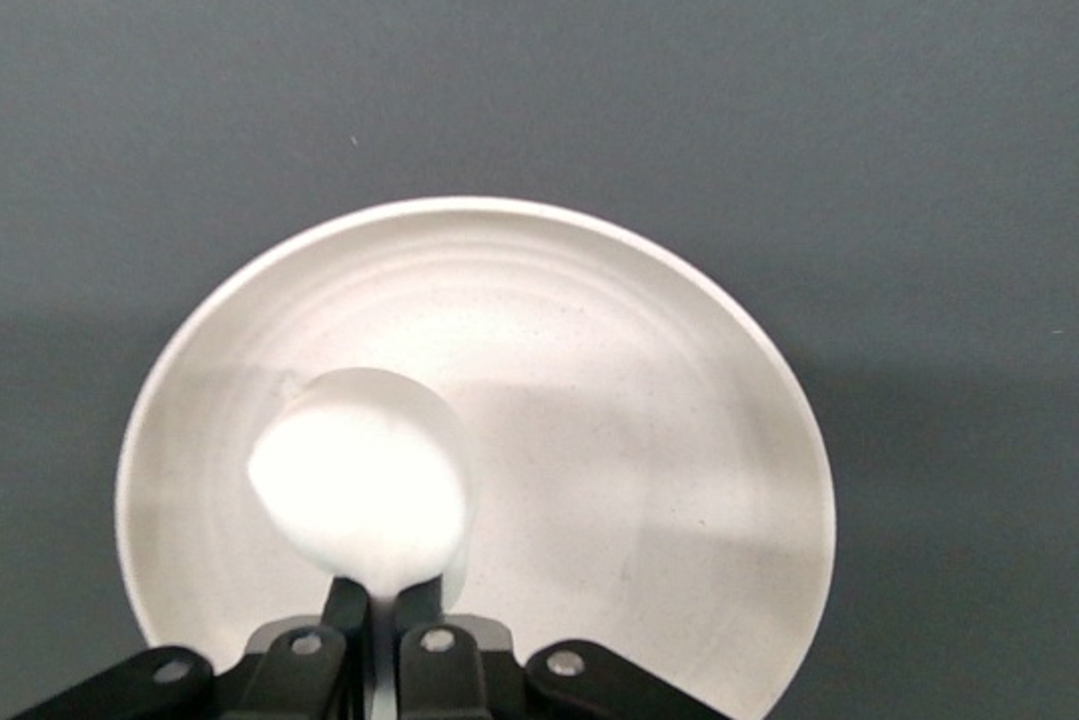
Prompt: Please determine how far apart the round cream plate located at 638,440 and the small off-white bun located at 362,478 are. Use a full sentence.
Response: The estimated distance from the small off-white bun located at 362,478 to the round cream plate located at 638,440 is 4.6 inches.

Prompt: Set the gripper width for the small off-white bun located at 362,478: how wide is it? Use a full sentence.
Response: The physical width of the small off-white bun located at 362,478 comes out to 1.7 inches.

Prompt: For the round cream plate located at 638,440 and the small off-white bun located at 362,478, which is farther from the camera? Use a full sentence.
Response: Of the pair the round cream plate located at 638,440 and the small off-white bun located at 362,478, the one farther out is the round cream plate.

